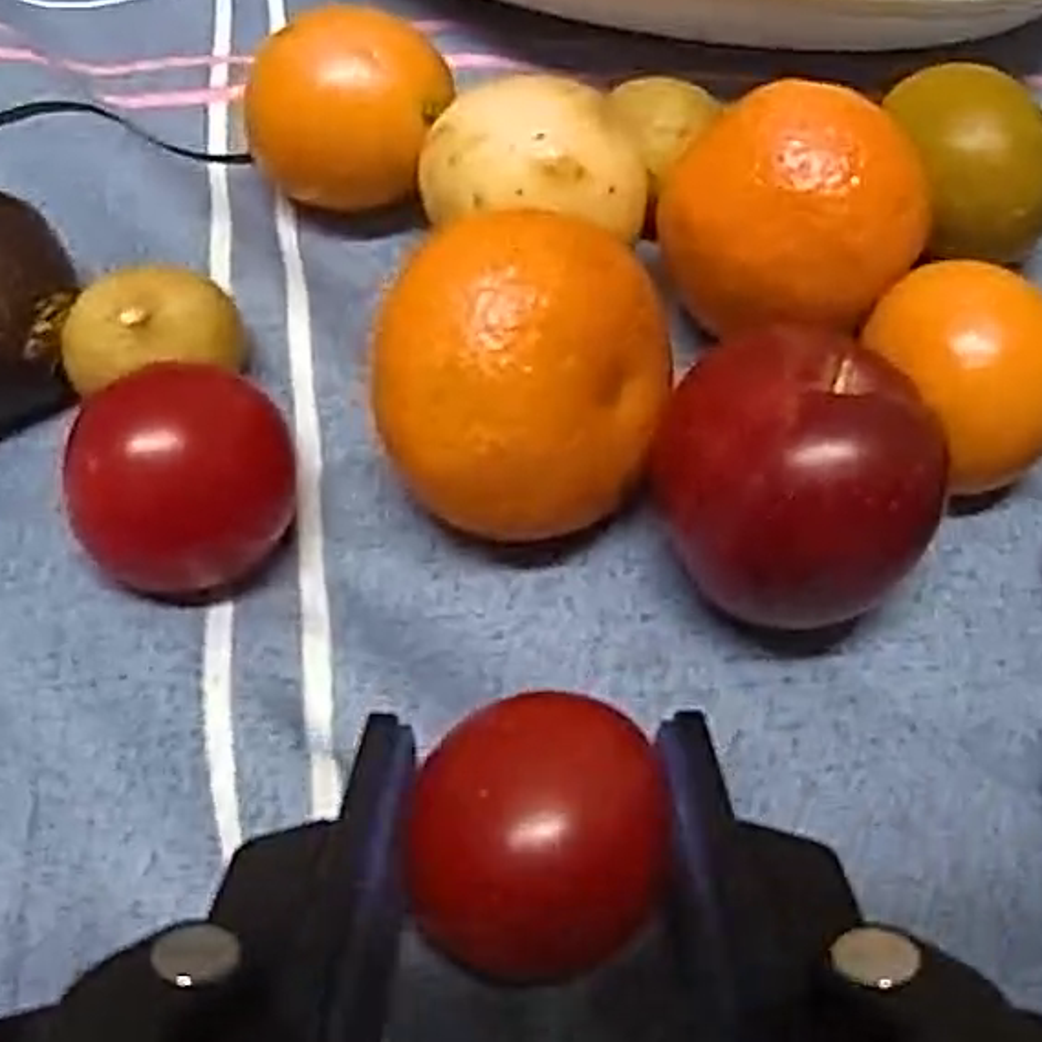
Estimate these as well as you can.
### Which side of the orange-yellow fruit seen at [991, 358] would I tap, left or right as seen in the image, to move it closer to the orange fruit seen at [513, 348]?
right

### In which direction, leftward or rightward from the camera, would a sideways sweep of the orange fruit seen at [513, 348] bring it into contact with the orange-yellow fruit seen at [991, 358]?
rightward

